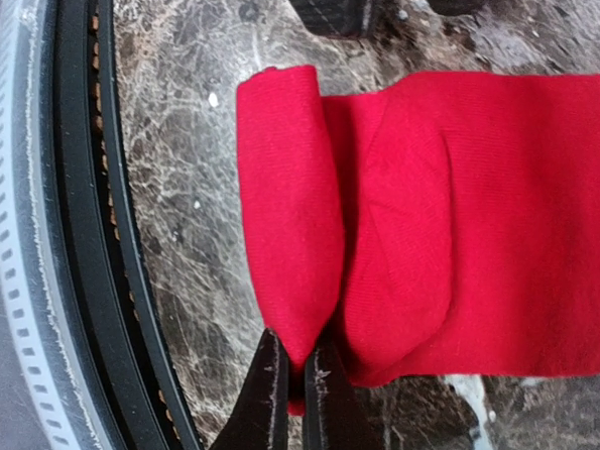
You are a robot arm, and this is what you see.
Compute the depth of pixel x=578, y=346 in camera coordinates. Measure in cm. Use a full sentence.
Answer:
The camera sees pixel x=578, y=346 at a depth of 6.5 cm.
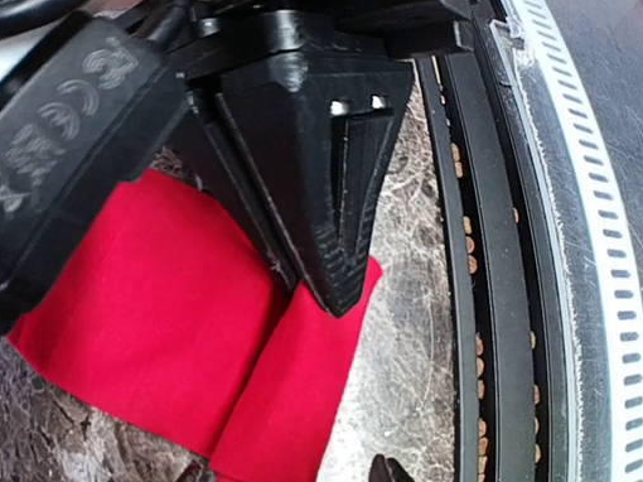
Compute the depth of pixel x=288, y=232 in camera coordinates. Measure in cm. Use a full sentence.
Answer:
The camera sees pixel x=288, y=232 at a depth of 11.2 cm.
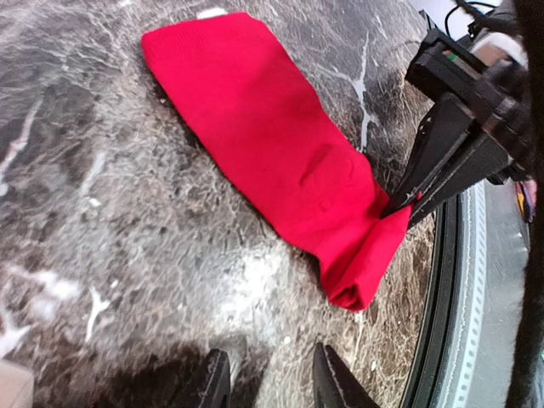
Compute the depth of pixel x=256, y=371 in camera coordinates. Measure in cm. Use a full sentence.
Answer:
The camera sees pixel x=256, y=371 at a depth of 10.4 cm.
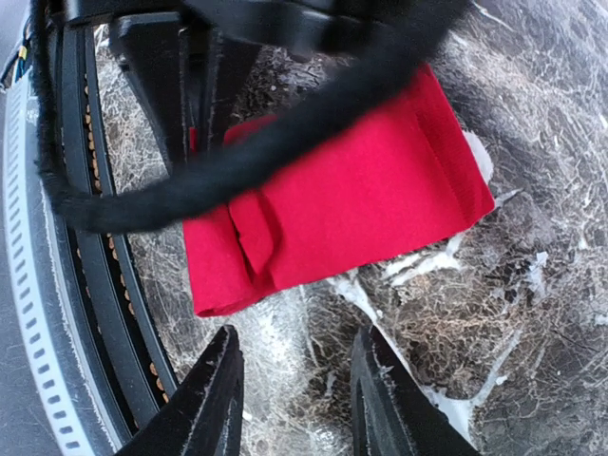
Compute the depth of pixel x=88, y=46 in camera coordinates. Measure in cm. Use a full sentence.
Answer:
The camera sees pixel x=88, y=46 at a depth of 20.7 cm.
